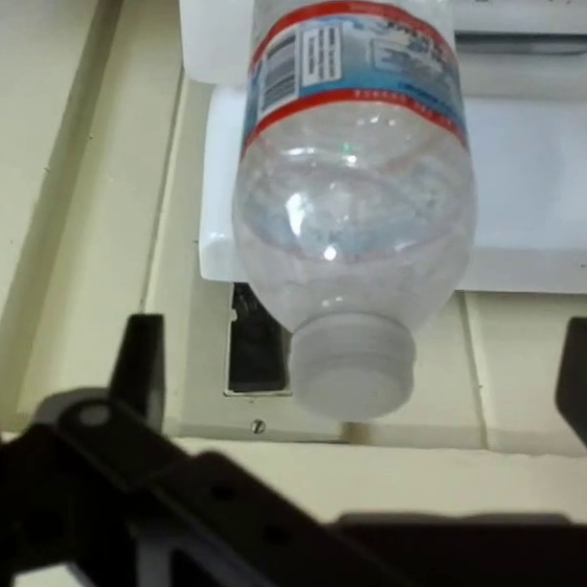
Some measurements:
### Estimate the round whitish cap at 352,366's real width, not how big it looks in the image. Give it in m. Answer in a sentence.
Measured across, the round whitish cap at 352,366 comes to 0.03 m.

### Kindly provide the distance between the blue-and-white wraparound label at 361,74 and the round whitish cap at 352,366. Give it in m. Answer in a sentence.
Measured in 3D, the distance from the blue-and-white wraparound label at 361,74 to the round whitish cap at 352,366 is 0.07 m.

